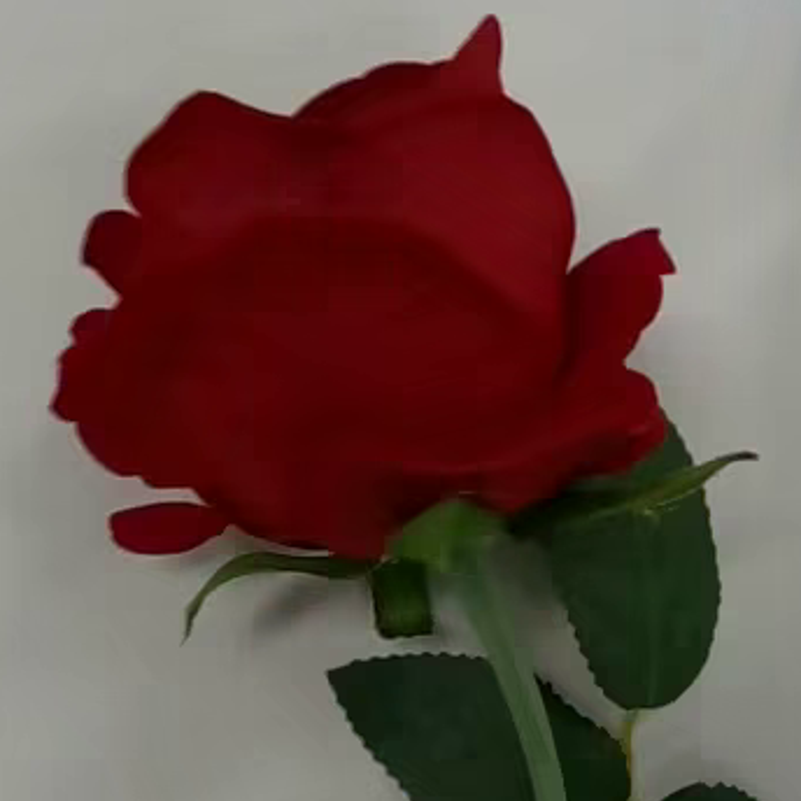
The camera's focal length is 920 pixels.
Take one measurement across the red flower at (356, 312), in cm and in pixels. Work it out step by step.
True size ≈ 5.6 cm
Opposite edges: (304, 107), (409, 518)
Size in pixels = √((409 - 304)² + (518 - 107)²) = 424 px
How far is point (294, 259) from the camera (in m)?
0.109
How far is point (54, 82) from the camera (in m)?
0.169
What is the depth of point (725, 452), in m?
0.179
